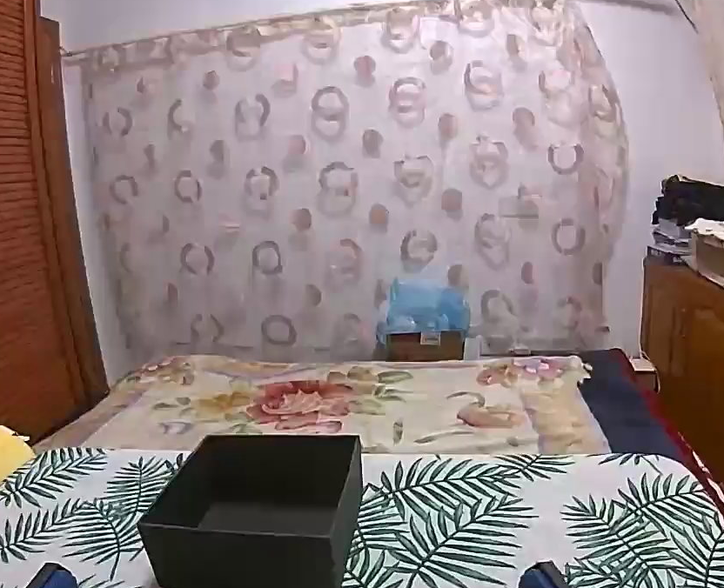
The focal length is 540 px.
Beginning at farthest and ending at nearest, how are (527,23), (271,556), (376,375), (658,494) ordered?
(527,23)
(376,375)
(658,494)
(271,556)

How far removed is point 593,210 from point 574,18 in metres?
0.848

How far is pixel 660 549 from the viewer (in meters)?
0.311

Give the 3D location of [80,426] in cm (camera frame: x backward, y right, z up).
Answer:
(-114.9, -68.4, -30.0)

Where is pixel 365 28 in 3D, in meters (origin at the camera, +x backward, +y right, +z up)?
(-2.074, 0.046, 1.134)

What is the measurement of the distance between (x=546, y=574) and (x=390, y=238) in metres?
2.167

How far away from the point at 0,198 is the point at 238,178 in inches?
46.52

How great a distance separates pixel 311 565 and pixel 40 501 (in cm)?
31.4

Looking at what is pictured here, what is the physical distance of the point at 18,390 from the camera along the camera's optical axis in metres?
1.129

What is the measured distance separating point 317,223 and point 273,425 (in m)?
1.189

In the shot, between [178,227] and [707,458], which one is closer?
[707,458]

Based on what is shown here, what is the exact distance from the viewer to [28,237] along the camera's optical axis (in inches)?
48.30

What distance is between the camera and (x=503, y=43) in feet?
6.660

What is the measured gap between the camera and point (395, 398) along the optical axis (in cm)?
133.0

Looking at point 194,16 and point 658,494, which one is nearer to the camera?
point 658,494

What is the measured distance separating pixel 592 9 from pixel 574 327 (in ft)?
4.679

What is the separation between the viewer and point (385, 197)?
2.209 m

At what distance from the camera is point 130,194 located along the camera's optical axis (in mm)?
2255

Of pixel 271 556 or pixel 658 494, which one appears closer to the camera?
pixel 271 556

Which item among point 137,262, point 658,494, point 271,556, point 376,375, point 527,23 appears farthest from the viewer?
point 137,262

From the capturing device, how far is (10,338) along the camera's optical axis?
1124mm

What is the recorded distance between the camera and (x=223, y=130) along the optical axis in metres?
2.186

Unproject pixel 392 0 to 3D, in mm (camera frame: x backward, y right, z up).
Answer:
(-2051, 160, 1270)
